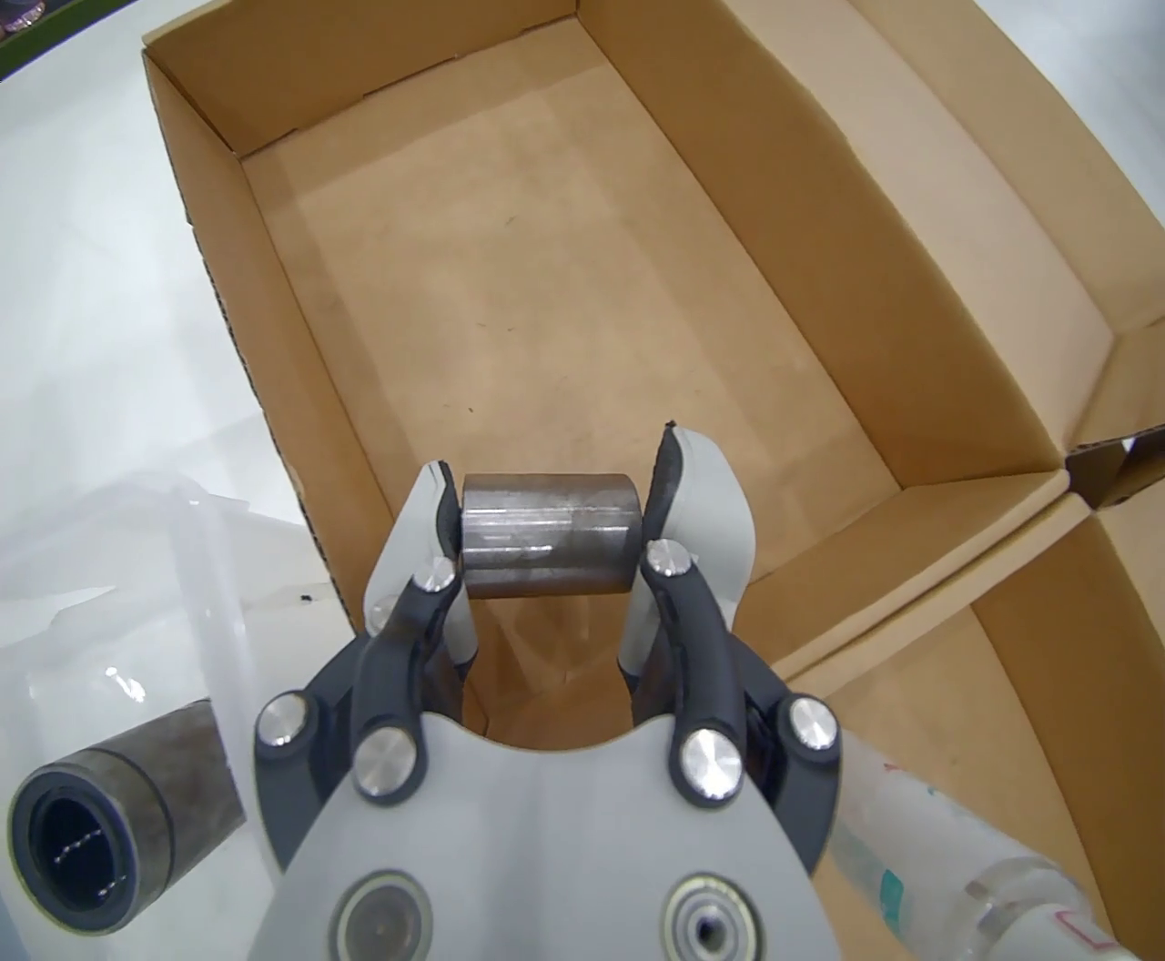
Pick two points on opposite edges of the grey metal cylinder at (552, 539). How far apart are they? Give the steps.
Actual span ≈ 3.1 cm
Opposite edges: (552, 474), (552, 594)
Apparent span = 594 − 474 = 120 px
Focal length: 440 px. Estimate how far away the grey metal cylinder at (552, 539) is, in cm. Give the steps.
Depth = focal length × actual span / apparent span = 440 × 3.1 / 120 = 11.4 cm
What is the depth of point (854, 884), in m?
0.11
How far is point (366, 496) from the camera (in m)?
0.17
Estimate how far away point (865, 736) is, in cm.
16.5
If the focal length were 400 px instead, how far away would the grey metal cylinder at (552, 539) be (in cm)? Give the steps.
Depth = focal length × actual span / apparent span = 400 × 3.1 / 120 = 10.3 cm
